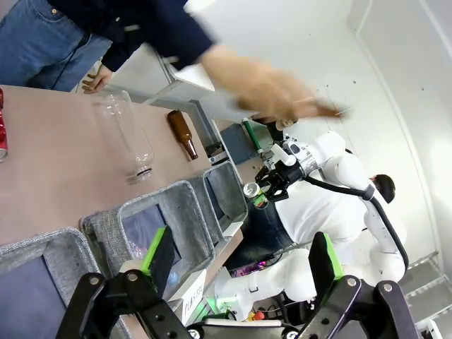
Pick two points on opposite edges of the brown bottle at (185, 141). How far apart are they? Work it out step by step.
True size: about 19.0 cm
Edge pixels: (172, 111), (194, 159)
Size in the image = sqrt((194 - 172)^2 + (159 - 111)^2) = 53 px
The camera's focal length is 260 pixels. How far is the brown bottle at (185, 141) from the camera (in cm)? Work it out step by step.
Distance from the camera = focal length * true size / size in the image = 260 * 19.0 / 53 = 93.2 cm
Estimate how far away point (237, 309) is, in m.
0.899
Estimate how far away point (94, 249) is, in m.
0.417
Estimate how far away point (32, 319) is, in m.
0.264
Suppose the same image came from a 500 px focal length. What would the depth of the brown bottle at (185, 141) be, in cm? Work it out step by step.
Distance from the camera = focal length * true size / size in the image = 500 * 19.0 / 53 = 179.2 cm
